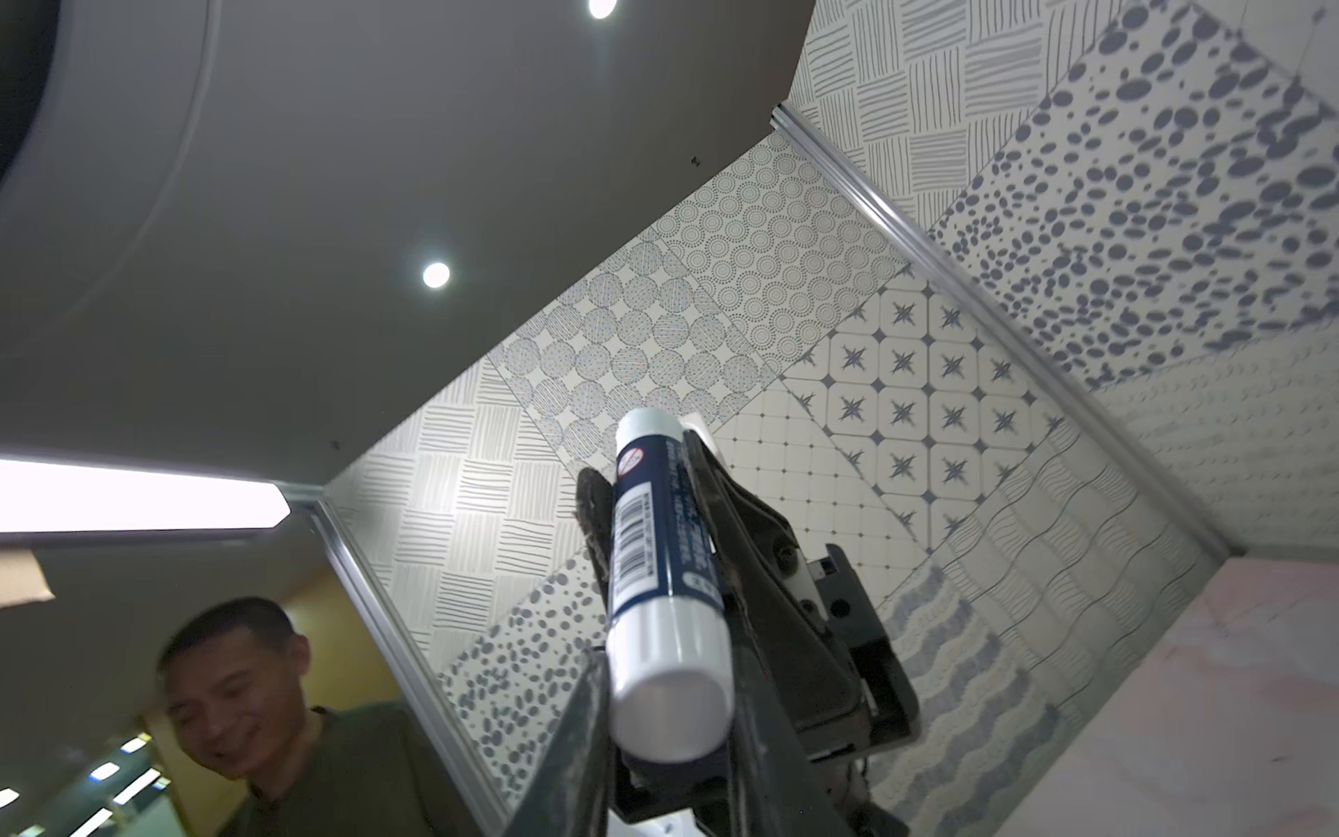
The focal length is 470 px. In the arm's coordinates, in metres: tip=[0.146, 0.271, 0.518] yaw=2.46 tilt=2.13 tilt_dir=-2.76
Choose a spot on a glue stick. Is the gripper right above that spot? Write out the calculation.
Glue stick: at (667, 579)
Spot straight below the gripper: (666, 676)
Gap right in the image ≈ 0.011 m
Gap up in the image ≈ -0.010 m (measured parallel to the ground, though from here the point appears above the landing spot)
Image right, in the arm's axes = (cos(yaw), sin(yaw)) = (cos(2.46), sin(2.46)) = (-0.777, 0.630)
Image up, in the arm's axes = (-sin(yaw), cos(yaw)) = (-0.630, -0.777)
Move = gap right · image right + gap up · image up = 0.011 · (-0.777, 0.630) + (-0.010) · (-0.630, -0.777) = (-0.002, 0.015) m
Target = tip + move = (0.146, 0.271) + (-0.002, 0.015) = (0.144, 0.286) m
Distance to move = √((-0.002)² + 0.015²) = 0.015 m
Lined up (within 0.02 m)? 0.015 < 0.02, so yes
